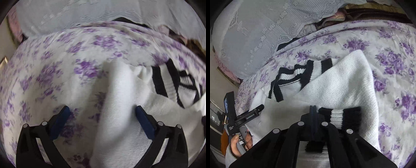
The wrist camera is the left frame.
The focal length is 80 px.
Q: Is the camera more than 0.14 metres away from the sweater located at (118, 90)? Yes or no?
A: no
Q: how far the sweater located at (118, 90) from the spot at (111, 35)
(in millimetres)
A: 178 millimetres
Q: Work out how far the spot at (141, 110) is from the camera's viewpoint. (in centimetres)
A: 8.6 centimetres
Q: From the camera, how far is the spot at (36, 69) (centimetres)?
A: 15.7 centimetres
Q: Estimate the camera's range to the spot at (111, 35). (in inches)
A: 7.7 inches
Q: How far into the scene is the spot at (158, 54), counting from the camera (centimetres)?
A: 15.3 centimetres
